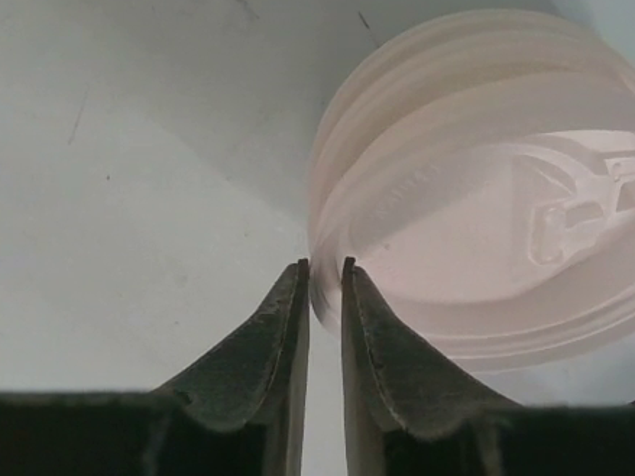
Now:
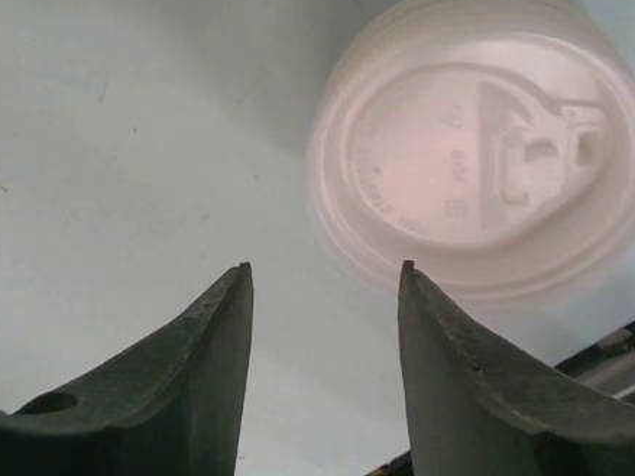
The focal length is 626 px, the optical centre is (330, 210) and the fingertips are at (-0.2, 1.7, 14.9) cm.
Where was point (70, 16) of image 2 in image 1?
[40, 43]
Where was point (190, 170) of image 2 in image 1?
[169, 224]
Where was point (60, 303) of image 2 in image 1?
out of view
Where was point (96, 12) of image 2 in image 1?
[72, 39]
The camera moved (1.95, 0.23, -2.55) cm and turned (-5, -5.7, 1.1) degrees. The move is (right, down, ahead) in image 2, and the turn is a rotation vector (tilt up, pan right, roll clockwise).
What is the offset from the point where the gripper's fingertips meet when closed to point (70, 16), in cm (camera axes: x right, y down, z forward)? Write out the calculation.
Same point in image 1: (40, 43)
Lens distortion: small
With the camera's turn undone = (40, 43) rotated by (5, 5.7, -1.1) degrees = (102, -4)
Shift in x = 102 − 70 = 32 px
Pixels from centre = 102 − 330 = -228 px
Depth = (focal length × move right − pixels from centre × move ahead) ÷ shift = (626 × 1.95 − (-228) × (-2.55)) ÷ 32 = (1220.7 − 581.4) ÷ 32 = 639.3 ÷ 32 = 20.0 cm
Right of the camera = (x − centre x) × depth ÷ focal length = (70 − 330) × 20.0 ÷ 626 = -8.3 cm
Down from the camera = (y − centre y) × depth ÷ focal length = (16 − 210) × 20.0 ÷ 626 = -6.2 cm
Offset = (right, down, depth) − fingertips = (-8.3, -6.2, 20.0) − (-0.2, 1.7, 14.9) = (-8.1, -7.9, 5.1) cm
Between the fingers? no
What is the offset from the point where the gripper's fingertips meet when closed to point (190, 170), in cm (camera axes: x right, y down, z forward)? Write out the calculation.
Same point in image 1: (169, 224)
Lens distortion: small
With the camera's turn undone = (169, 224) rotated by (5, 5.7, -1.1) degrees = (234, 172)
Shift in x = 234 − 190 = 44 px
Pixels from centre = 234 − 330 = -96 px
Depth = (focal length × move right − pixels from centre × move ahead) ÷ shift = (626 × 1.95 − (-96) × (-2.55)) ÷ 44 = (1220.7 − 244.8) ÷ 44 = 975.9 ÷ 44 = 22.2 cm
Right of the camera = (x − centre x) × depth ÷ focal length = (190 − 330) × 22.2 ÷ 626 = -5.0 cm
Down from the camera = (y − centre y) × depth ÷ focal length = (170 − 210) × 22.2 ÷ 626 = -1.4 cm
Offset = (right, down, depth) − fingertips = (-5.0, -1.4, 22.2) − (-0.2, 1.7, 14.9) = (-4.8, -3.1, 7.3) cm
Between the fingers? no
